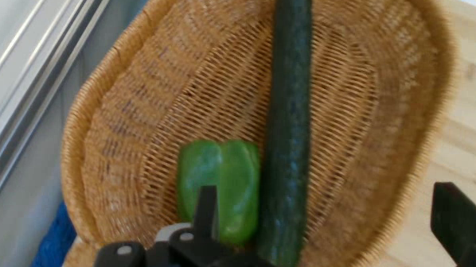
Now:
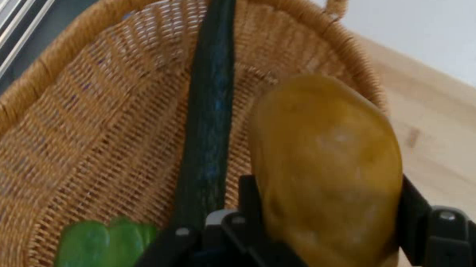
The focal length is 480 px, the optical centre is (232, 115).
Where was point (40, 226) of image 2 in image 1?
[147, 158]
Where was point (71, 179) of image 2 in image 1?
[168, 119]
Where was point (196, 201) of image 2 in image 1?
[288, 125]
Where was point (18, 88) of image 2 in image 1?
[128, 36]
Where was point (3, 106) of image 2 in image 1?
[118, 50]
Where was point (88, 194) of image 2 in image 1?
[185, 130]
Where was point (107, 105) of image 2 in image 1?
[193, 55]
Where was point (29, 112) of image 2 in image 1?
[135, 59]
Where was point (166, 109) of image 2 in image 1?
[246, 56]
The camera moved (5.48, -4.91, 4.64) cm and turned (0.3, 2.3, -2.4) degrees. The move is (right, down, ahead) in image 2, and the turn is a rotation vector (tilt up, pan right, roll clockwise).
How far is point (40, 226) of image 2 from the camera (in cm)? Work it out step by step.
Match in image 1: (147, 158)
Lens distortion: small
With the camera's turn undone = (147, 158) rotated by (-0.3, -2.3, 2.4) degrees = (125, 157)
Disparity in x = 125 - 40 = 85 px
Pixels from centre = 125 - 232 = -107 px
Depth = (focal length * move right - pixels from centre * move ahead) / disparity = (480 * 5.48 - (-107) * 4.64) / 85 = (2630.4 - (-496.48)) / 85 = 3126.88 / 85 = 36.8 cm
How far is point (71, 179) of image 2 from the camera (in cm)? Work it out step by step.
Match in image 1: (168, 119)
Lens distortion: small
With the camera's turn undone = (168, 119) rotated by (-0.3, -2.3, 2.4) degrees = (148, 118)
Disparity in x = 148 - 71 = 77 px
Pixels from centre = 148 - 232 = -84 px
Depth = (focal length * move right - pixels from centre * move ahead) / disparity = (480 * 5.48 - (-84) * 4.64) / 77 = (2630.4 - (-389.76)) / 77 = 3020.16 / 77 = 39.2 cm
